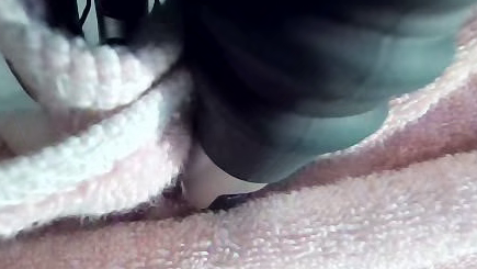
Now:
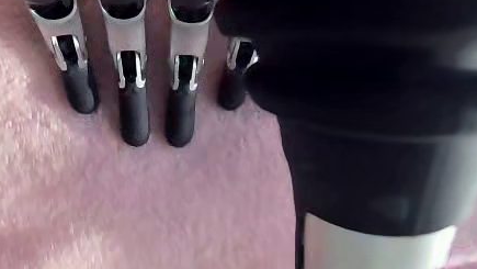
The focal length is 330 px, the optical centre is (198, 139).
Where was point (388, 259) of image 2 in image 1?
moved
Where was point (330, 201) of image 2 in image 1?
on the gripper
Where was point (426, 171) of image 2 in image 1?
on the gripper
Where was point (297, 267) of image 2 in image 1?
on the gripper
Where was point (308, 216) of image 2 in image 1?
on the gripper
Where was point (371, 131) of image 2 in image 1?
on the gripper
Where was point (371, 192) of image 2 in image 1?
on the gripper
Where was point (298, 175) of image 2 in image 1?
on the gripper
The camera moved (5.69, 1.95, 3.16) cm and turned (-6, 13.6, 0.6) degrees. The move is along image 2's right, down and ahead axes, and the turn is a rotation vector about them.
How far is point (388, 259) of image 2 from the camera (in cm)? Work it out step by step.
In image 1: it moved, so can't triangulate
Estimated depth ≈ 6.1 cm
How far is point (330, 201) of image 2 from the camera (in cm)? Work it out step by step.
In image 1: it moves with the camera, so can't triangulate
Estimated depth ≈ 6.2 cm
